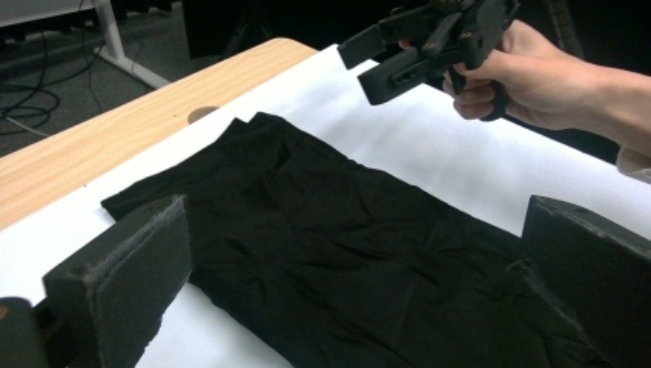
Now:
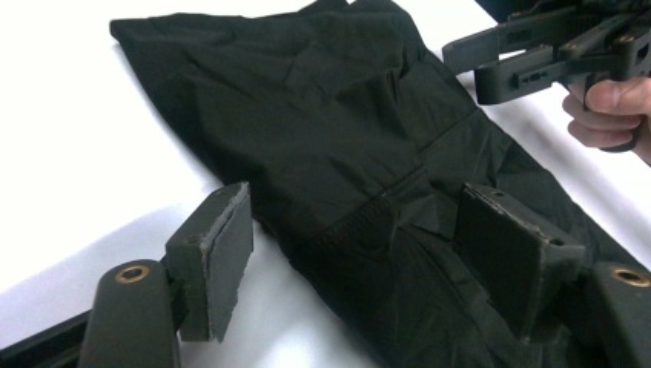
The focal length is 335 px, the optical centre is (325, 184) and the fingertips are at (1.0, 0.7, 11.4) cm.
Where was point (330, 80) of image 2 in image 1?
[237, 183]
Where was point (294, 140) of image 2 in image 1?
[210, 233]
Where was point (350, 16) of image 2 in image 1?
[245, 135]
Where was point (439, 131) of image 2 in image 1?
[313, 192]
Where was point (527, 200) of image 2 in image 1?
[397, 215]
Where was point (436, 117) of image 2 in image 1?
[310, 183]
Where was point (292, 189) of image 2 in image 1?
[203, 263]
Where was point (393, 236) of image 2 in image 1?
[263, 273]
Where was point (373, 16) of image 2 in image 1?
[259, 130]
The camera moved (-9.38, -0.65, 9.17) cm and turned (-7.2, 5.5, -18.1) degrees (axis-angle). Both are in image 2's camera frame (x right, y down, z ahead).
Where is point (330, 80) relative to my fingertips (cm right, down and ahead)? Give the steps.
Match in image 1: (237, 183)
Lens distortion: small
Corrected for the turn = (237, 183) rotated by (7.2, -5.5, 18.1) degrees = (212, 107)
Parallax in x = 212 - 330 = -118 px
Pixels from centre = 212 - 325 = -113 px
Depth = (focal length * move right - pixels from centre * move ahead) / parallax = (335 * (-9.38) - (-113) * 9.17) / (-118) = (-3142.3 - (-1036.21)) / (-118) = -2106.09 / (-118) = 17.8 cm
Right of the camera = (x - centre x) * depth / focal length = (330 - 325) * 17.8 / 335 = 0.3 cm
Down from the camera = (y - centre y) * depth / focal length = (80 - 184) * 17.8 / 335 = -5.5 cm
From the fingertips = (right, down, depth) - fingertips = (0.3, -5.5, 17.8) - (1.0, 0.7, 11.4) = (-0.7, -6.2, 6.4) cm
Between the fingers? no
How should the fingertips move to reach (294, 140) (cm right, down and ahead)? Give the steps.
Match in image 1: (210, 233)
Lens distortion: small
Corrected for the turn = (210, 233) rotated by (7.2, -5.5, 18.1) degrees = (170, 148)
Parallax in x = 170 - 294 = -124 px
Pixels from centre = 170 - 325 = -155 px
Depth = (focal length * move right - pixels from centre * move ahead) / parallax = (335 * (-9.38) - (-155) * 9.17) / (-124) = (-3142.3 - (-1421.35)) / (-124) = -1720.95 / (-124) = 13.9 cm
Right of the camera = (x - centre x) * depth / focal length = (294 - 325) * 13.9 / 335 = -1.3 cm
Down from the camera = (y - centre y) * depth / focal length = (140 - 184) * 13.9 / 335 = -1.8 cm
From the fingertips = (right, down, depth) - fingertips = (-1.3, -1.8, 13.9) - (1.0, 0.7, 11.4) = (-2.3, -2.5, 2.5) cm
Between the fingers? no
